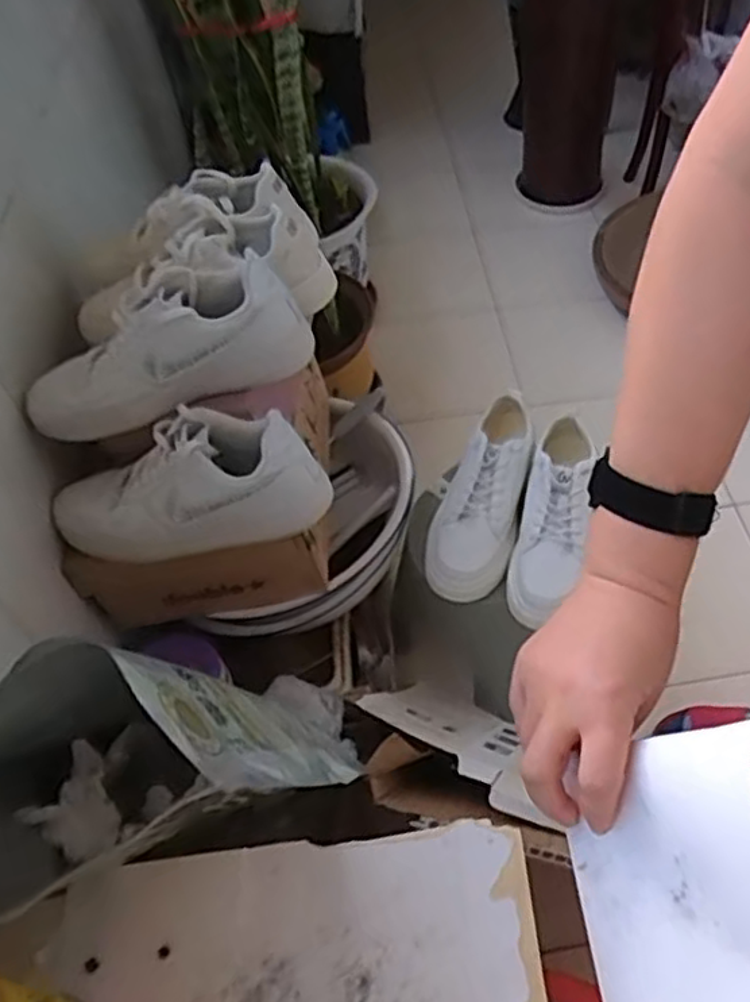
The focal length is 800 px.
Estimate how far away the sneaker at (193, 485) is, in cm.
79.5
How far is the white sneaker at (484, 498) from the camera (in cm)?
102.1
